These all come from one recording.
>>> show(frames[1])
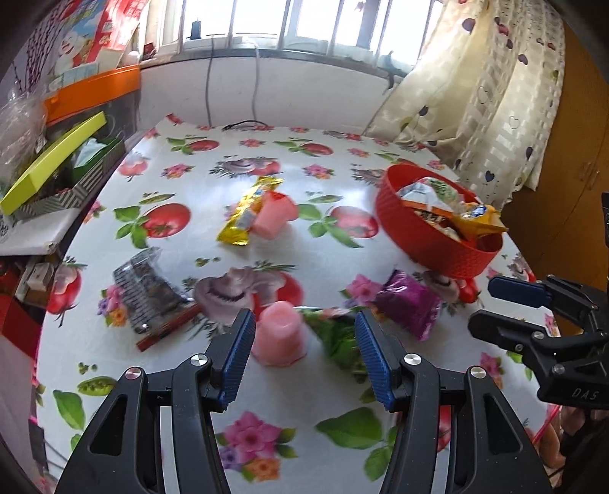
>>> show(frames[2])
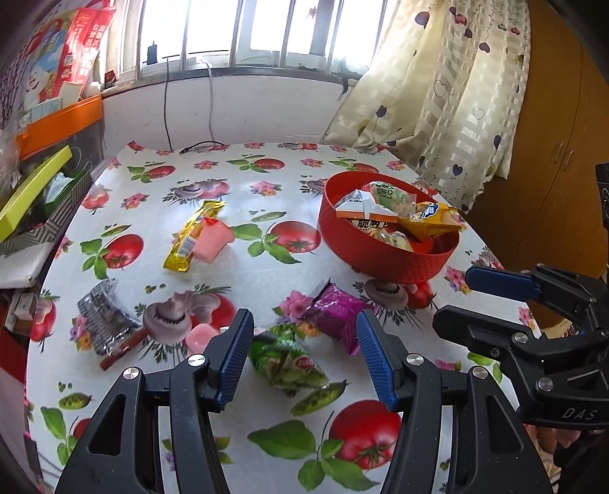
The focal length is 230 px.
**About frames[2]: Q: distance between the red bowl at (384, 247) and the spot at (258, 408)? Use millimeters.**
202

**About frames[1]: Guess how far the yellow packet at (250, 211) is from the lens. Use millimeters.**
254

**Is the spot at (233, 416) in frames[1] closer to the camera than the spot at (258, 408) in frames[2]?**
yes

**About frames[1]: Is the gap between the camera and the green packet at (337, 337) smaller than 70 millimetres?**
no

